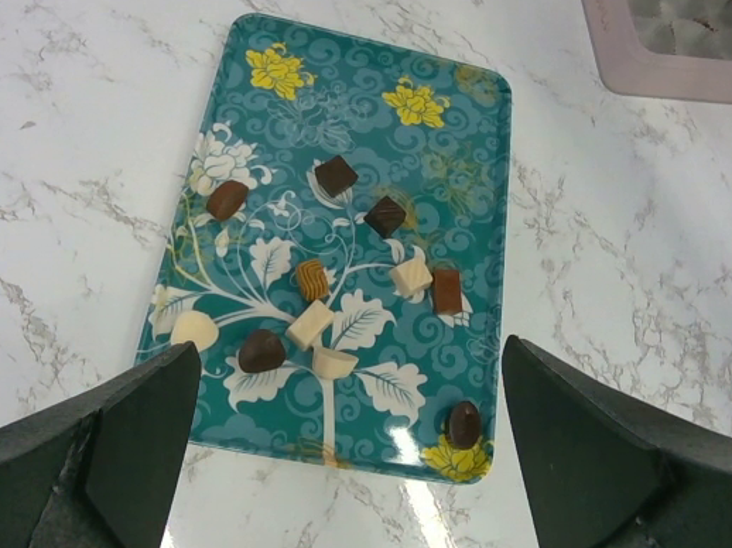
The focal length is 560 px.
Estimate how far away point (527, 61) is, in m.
0.559
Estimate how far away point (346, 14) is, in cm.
53.8
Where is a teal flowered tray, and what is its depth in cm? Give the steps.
Position in the image: (304, 93)
Edge pixels: (175, 216), (500, 291)
Apparent size = √((500 − 175)² + (291 − 216)²) = 334 px
Real size ≈ 26.8 cm
Distance = focal length × real size / apparent size = 560 × 26.8 / 334 = 44.9 cm
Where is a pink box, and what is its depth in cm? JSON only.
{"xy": [633, 71], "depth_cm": 53.7}
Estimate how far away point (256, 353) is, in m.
0.392
